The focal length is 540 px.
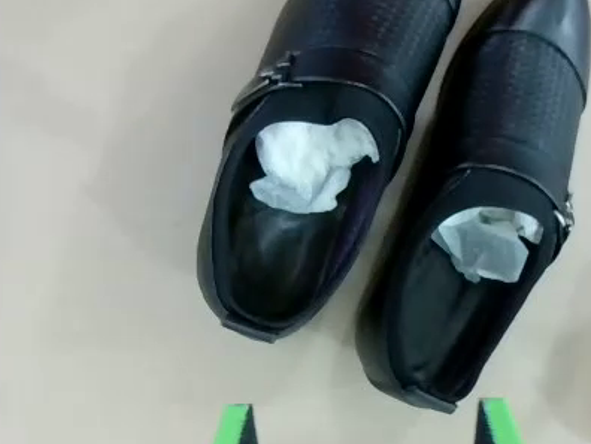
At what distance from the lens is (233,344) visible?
33.4cm

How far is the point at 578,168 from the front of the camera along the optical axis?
1.059 ft

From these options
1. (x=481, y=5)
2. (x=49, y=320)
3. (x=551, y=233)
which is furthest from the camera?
(x=49, y=320)

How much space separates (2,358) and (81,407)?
67mm

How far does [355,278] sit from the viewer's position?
1.082ft

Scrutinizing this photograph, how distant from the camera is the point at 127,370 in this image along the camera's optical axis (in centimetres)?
33.5

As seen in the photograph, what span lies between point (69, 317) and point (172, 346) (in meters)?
0.07

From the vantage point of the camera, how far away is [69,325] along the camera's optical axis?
331 mm

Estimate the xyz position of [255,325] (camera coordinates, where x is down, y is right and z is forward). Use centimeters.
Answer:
(4.5, -1.8, 23.6)

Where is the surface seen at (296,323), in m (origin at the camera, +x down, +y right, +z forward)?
(0.044, 0.000, 0.235)

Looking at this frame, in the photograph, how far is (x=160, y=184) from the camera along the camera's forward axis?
321 mm

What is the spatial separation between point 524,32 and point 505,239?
4.58 inches

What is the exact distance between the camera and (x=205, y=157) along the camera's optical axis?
320mm

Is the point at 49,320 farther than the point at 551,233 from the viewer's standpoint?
Yes

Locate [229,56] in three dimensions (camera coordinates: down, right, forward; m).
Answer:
(-0.098, -0.041, 0.313)

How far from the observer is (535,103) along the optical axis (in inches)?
10.07

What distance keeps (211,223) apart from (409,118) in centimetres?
10.4

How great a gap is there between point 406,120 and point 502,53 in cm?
8.2

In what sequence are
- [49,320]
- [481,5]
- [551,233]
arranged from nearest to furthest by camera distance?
[551,233] → [481,5] → [49,320]

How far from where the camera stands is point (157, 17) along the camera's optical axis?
0.31 metres

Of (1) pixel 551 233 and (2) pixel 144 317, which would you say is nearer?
(1) pixel 551 233

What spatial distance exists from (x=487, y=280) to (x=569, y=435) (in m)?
0.18

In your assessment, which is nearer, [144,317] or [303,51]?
[303,51]
